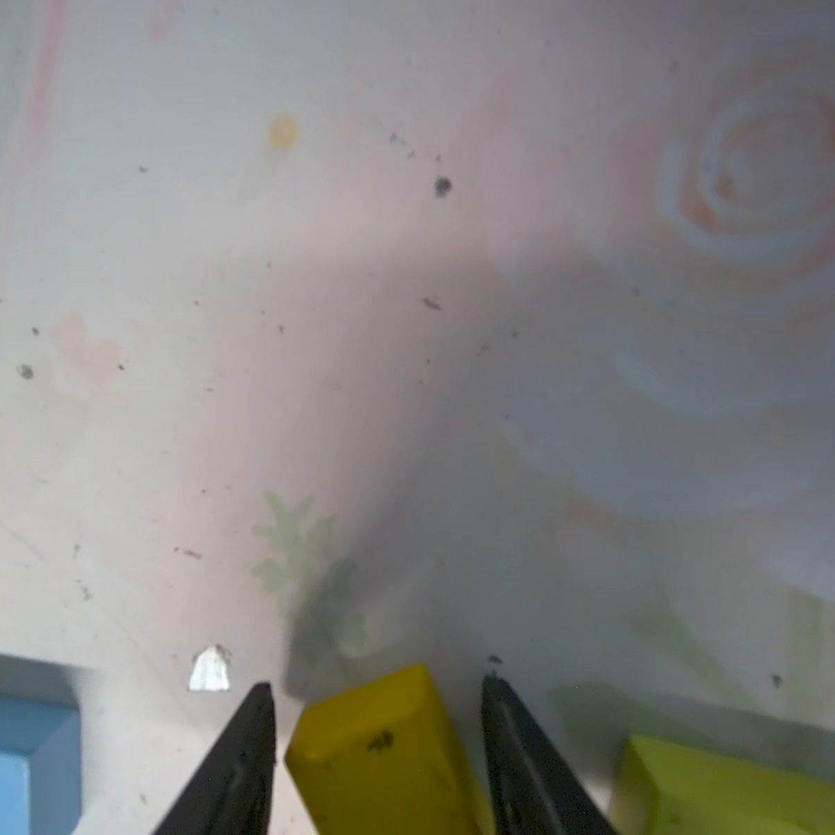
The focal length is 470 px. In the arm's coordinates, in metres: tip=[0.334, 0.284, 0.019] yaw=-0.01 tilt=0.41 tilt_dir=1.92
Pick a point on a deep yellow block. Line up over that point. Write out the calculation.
Deep yellow block: pixel (373, 753)
Going straight down, the gripper lands at: (366, 696)
Gap right in the picture ≈ 0.002 m
Gap up in the picture ≈ -0.003 m
Picture right, in the arm's axes = (cos(yaw), sin(yaw)) = (cos(-0.01), sin(-0.01)) = (1.000, -0.010)
Picture up, in the arm's axes = (-sin(yaw), cos(yaw)) = (0.010, 1.000)
Move = gap right * picture right + gap up * picture up = 0.002 * (1.000, -0.010) + (-0.003) * (0.010, 1.000) = (0.002, -0.003) m
Goal = tip + move = (0.334, 0.284) + (0.002, -0.003) = (0.336, 0.281) m
Distance to move = sqrt(0.002^2 + (-0.003)^2) = 0.004 m
Lined up already (within 0.02 m)? 0.004 < 0.02, so yes
